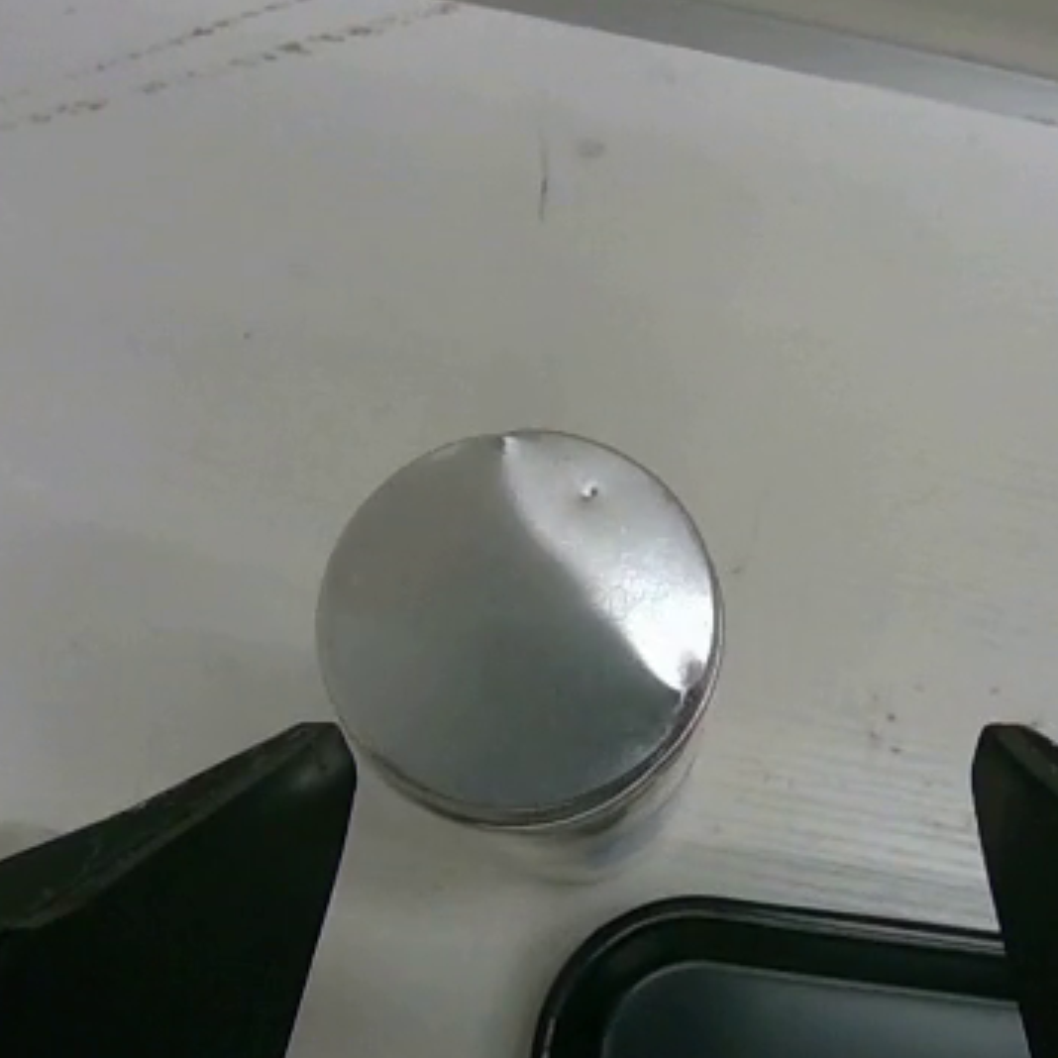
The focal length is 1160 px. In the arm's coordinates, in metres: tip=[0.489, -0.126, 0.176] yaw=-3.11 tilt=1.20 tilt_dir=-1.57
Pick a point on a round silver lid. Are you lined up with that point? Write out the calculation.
Round silver lid: at (521, 601)
Where the gripper would land if it went straight down: (652, 775)
Error right in the picture ≈ -0.019 m
Error up in the picture ≈ 0.025 m
Picture right, in the arm's axes = (cos(yaw), sin(yaw)) = (cos(-3.11), sin(-3.11)) = (-1.000, -0.032)
Picture up, in the arm's axes = (-sin(yaw), cos(yaw)) = (0.032, -1.000)
Move = error right × picture right + error up × picture up = -0.019 × (-1.000, -0.032) + 0.025 × (0.032, -1.000) = (0.020, -0.024) m
Target = tip + move = (0.489, -0.126) + (0.020, -0.024) = (0.509, -0.150) m
Length of the move = √(0.020² + (-0.024)²) = 0.031 m
Lined up (within 0.02 m)? 0.031 ≥ 0.02, so no
